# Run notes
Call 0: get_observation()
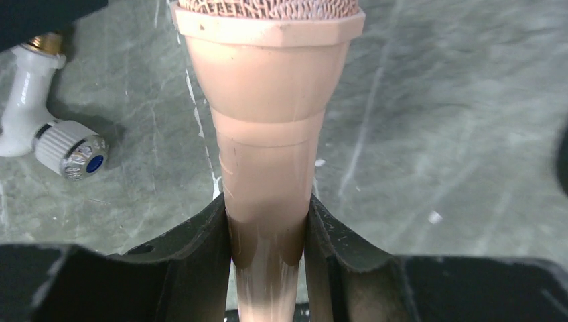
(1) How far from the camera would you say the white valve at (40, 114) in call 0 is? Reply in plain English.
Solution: Estimated at 204 mm.
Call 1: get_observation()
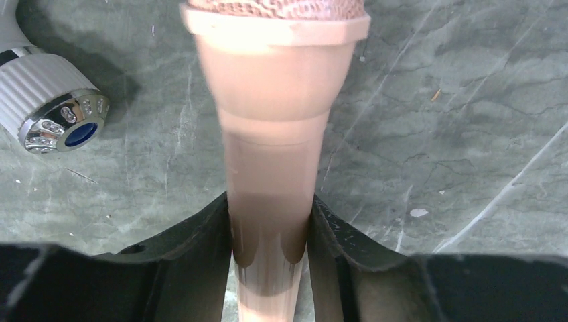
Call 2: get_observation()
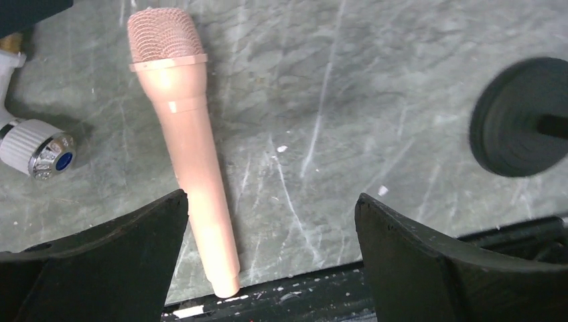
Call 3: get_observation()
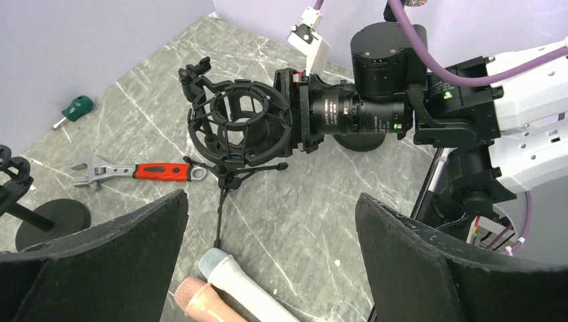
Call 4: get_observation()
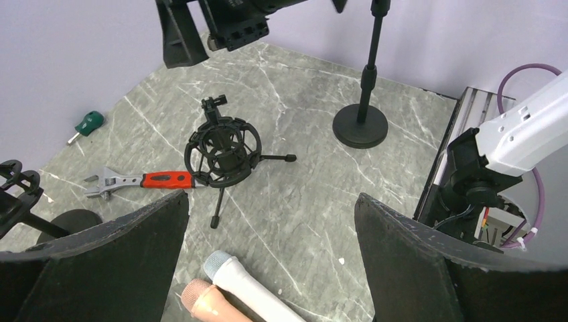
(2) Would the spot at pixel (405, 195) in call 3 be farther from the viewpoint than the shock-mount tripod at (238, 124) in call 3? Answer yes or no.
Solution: yes
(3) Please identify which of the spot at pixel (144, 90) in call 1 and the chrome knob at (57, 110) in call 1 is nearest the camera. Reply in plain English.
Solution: Pretty sure it's the chrome knob at (57, 110) in call 1.
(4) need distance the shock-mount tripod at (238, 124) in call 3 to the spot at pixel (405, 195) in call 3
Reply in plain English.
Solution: approx 372 mm
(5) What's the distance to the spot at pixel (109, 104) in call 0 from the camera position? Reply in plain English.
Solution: About 216 mm.
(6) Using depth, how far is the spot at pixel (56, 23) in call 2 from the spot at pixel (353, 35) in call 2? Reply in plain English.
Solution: Estimated: 217 mm.
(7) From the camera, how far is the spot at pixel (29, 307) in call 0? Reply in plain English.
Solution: I'd say 30 mm.
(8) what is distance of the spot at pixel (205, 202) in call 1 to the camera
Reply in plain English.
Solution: I'd say 163 mm.
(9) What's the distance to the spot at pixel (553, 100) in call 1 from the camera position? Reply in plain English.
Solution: Roughly 116 mm from the viewpoint.
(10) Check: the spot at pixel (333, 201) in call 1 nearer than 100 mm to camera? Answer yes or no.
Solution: no
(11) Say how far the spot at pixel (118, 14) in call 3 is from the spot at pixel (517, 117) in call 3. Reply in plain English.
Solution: Best guess: 725 mm.
